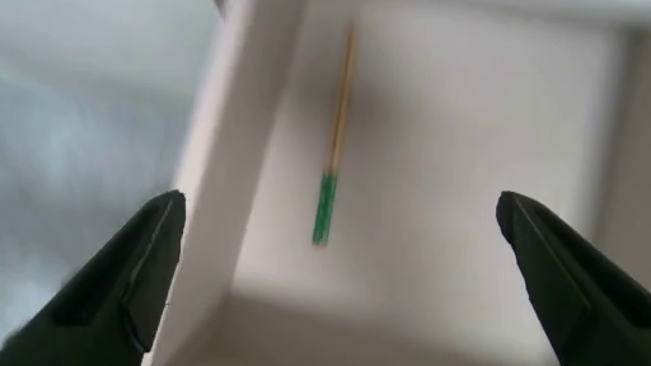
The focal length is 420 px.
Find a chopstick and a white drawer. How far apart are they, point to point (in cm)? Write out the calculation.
Chopstick: pixel (338, 123), depth ≈ 42.8 cm
White drawer: pixel (243, 201), depth ≈ 39.8 cm
Offset across the image ≈ 12.3 cm
Depth offset = 42.8 - 39.8 = 3.0 cm
Straight-line distance = sqrt(offset across the image^2 + depth offset^2) = sqrt(12.3^2 + 3.0^2) = 12.7 cm
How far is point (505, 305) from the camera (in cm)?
39.2
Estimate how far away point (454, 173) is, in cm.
41.2
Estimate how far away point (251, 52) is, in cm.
31.9
